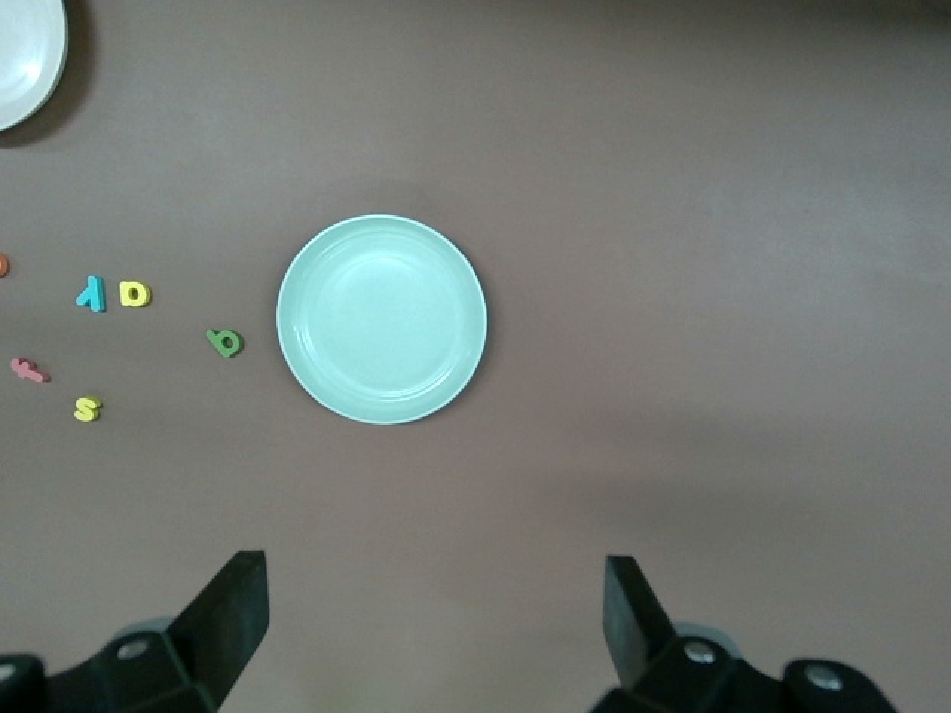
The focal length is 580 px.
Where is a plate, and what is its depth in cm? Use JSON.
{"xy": [381, 300], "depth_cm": 56.1}
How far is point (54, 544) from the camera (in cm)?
60.8
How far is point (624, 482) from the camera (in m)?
0.598
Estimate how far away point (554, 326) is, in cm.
57.2
